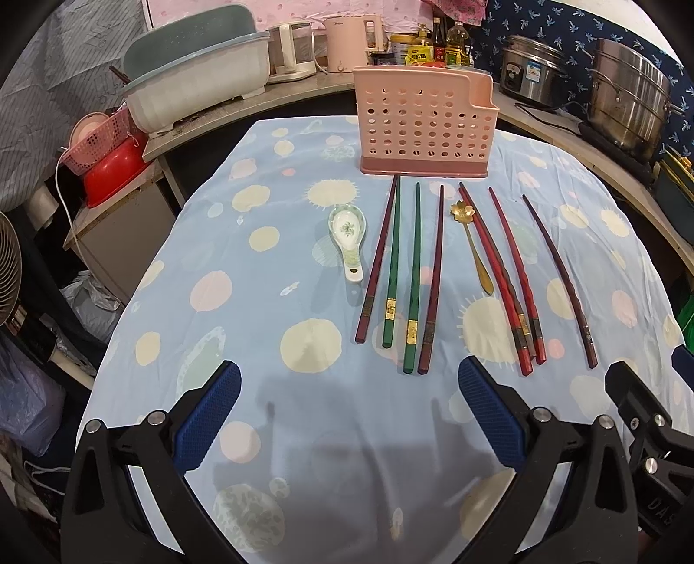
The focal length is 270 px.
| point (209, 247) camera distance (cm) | 27.2 |
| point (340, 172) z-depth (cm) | 34.9 |
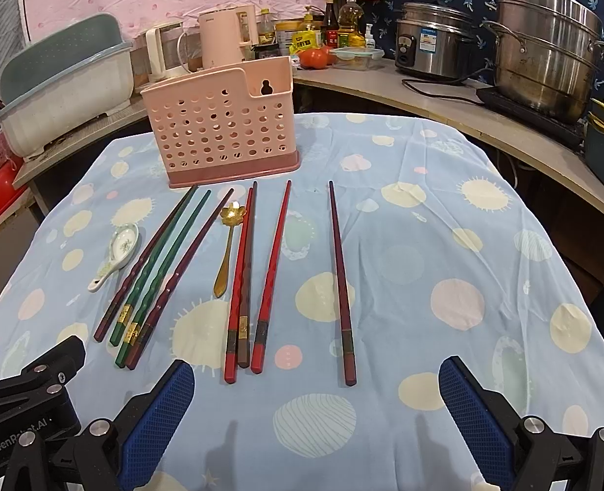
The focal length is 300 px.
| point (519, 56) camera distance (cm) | 44.7 |
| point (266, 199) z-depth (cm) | 34.7 |
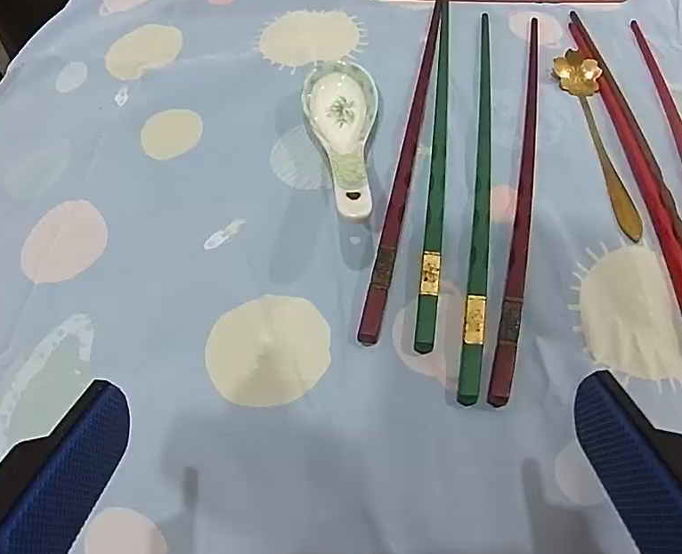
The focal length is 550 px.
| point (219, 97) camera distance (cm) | 28.1 |
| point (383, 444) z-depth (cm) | 17.5 |
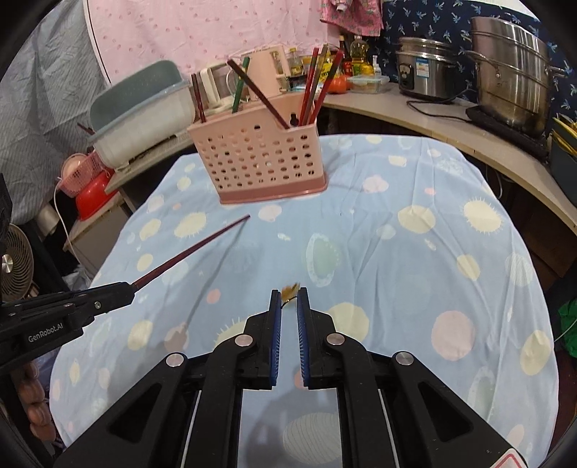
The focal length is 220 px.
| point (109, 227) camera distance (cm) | 61.9 |
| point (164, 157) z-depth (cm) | 56.6 |
